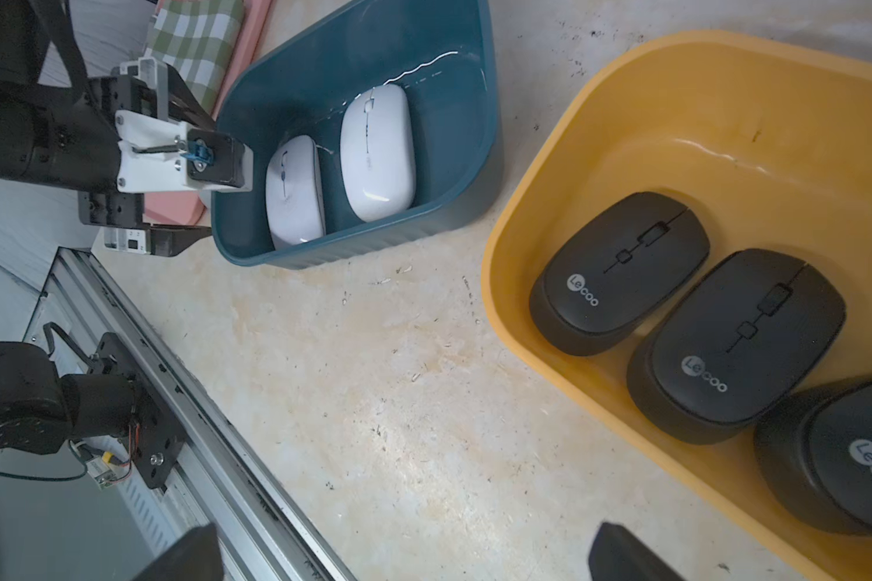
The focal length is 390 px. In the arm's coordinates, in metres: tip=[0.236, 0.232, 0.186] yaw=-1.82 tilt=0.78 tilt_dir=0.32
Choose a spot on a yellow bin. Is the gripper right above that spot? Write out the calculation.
Yellow bin: pixel (815, 152)
Where the gripper would land: (542, 437)
Offset right in the image: about 0.135 m
Offset up in the image: about 0.132 m
Image right, in the arm's axes = (cos(yaw), sin(yaw)) = (cos(-1.82), sin(-1.82)) = (-0.247, -0.969)
Image up, in the arm's axes = (-sin(yaw), cos(yaw)) = (0.969, -0.247)
Move = offset right * image right + offset up * image up = 0.135 * (-0.247, -0.969) + 0.132 * (0.969, -0.247) = (0.095, -0.163) m
Target = tip + move = (0.236, 0.232) + (0.095, -0.163) = (0.331, 0.069) m
Distance to move = sqrt(0.095^2 + (-0.163)^2) = 0.189 m
Lined up (within 0.02 m)? 0.189 >= 0.02, so no
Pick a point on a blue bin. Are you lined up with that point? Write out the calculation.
Blue bin: pixel (411, 33)
Where the gripper would land: (542, 437)
Offset right in the image: about -0.075 m
Offset up in the image: about 0.271 m
Image right, in the arm's axes = (cos(yaw), sin(yaw)) = (cos(-1.82), sin(-1.82)) = (-0.247, -0.969)
Image up, in the arm's axes = (-sin(yaw), cos(yaw)) = (0.969, -0.247)
Move = offset right * image right + offset up * image up = -0.075 * (-0.247, -0.969) + 0.271 * (0.969, -0.247) = (0.281, 0.006) m
Target = tip + move = (0.236, 0.232) + (0.281, 0.006) = (0.517, 0.238) m
Distance to move = sqrt(0.281^2 + 0.006^2) = 0.281 m
Lined up (within 0.02 m)? 0.281 >= 0.02, so no
